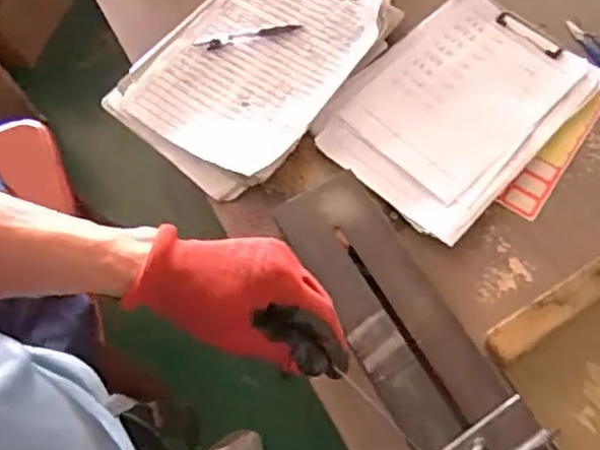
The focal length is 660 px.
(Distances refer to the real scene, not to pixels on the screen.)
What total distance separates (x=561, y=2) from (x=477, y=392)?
1.755 ft

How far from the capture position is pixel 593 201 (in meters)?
0.706

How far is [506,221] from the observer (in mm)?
707

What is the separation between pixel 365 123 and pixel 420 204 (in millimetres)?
128

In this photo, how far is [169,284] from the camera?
43.2 centimetres

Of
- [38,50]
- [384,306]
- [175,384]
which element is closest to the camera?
[384,306]

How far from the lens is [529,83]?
2.477ft

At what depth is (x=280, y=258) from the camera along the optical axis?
1.441 ft

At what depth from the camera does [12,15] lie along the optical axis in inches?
62.71

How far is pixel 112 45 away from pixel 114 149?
10.38 inches

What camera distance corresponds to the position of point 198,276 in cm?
43.1

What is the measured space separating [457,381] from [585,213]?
24.5 centimetres

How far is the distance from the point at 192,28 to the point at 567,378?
0.590 meters

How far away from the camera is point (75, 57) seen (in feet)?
5.378

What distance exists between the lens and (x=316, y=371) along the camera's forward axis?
454mm

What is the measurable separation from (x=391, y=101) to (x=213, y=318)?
43.5 centimetres

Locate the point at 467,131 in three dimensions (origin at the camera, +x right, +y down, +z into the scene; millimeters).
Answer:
(196, -110, 742)

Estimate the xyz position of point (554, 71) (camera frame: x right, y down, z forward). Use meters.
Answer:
(0.310, -0.186, 0.754)

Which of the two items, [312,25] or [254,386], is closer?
[312,25]

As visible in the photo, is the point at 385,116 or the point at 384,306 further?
the point at 385,116

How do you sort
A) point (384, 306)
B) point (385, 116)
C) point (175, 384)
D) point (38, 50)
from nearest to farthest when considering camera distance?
point (384, 306) → point (385, 116) → point (175, 384) → point (38, 50)

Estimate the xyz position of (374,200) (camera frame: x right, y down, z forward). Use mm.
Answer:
(81, -28, 698)

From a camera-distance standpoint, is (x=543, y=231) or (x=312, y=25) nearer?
(x=543, y=231)
